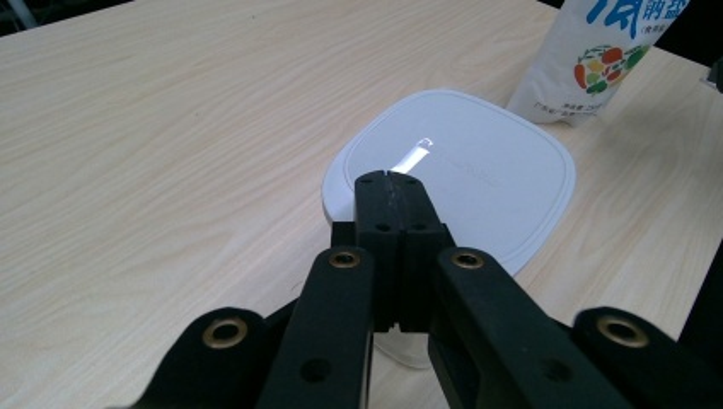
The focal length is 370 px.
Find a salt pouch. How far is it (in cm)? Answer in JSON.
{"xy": [604, 33], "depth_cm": 25.6}
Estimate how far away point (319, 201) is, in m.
0.266
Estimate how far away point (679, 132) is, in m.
0.336
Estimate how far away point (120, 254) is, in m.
0.232
